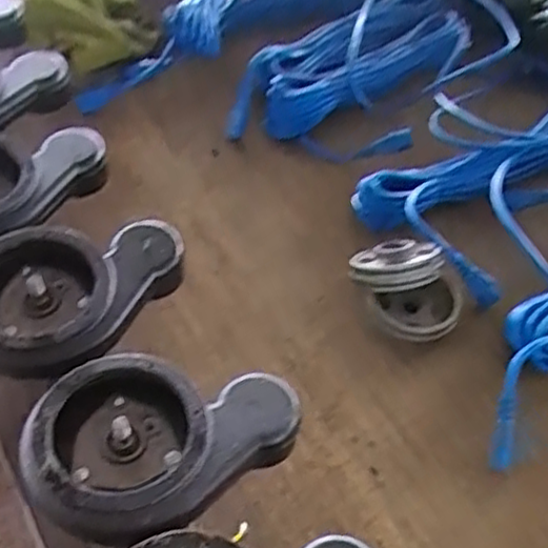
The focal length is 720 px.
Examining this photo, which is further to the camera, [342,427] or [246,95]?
[246,95]

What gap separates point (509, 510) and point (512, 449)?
0.172 ft

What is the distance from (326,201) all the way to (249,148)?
14.4 centimetres

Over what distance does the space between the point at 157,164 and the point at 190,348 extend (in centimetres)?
28.5

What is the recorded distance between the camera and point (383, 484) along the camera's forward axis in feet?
2.077

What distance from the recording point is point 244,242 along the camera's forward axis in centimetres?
81.9

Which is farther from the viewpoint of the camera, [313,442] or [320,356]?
[320,356]

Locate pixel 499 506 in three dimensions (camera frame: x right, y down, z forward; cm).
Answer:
(19.5, 20.1, 62.8)

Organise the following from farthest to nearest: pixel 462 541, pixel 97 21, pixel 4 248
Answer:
pixel 97 21
pixel 462 541
pixel 4 248

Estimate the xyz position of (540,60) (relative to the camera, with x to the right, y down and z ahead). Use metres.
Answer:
(0.383, -0.308, 1.060)

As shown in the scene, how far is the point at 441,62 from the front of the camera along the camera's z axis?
1.010 meters

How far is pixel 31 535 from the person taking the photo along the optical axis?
0.580 m

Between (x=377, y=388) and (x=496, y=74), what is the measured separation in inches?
23.07

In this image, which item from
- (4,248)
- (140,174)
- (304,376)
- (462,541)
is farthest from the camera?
(140,174)

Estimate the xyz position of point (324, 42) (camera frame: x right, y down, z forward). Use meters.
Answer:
(0.070, -0.321, 1.010)

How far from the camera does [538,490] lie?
0.634 meters

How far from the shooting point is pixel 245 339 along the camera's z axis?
70.6 cm

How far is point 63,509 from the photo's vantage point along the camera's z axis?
0.416m

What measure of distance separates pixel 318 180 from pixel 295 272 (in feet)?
0.543

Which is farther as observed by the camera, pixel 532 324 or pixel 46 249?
pixel 532 324

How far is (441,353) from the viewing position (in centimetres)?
73.7

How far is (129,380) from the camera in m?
0.506

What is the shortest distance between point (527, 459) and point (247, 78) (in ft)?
1.893
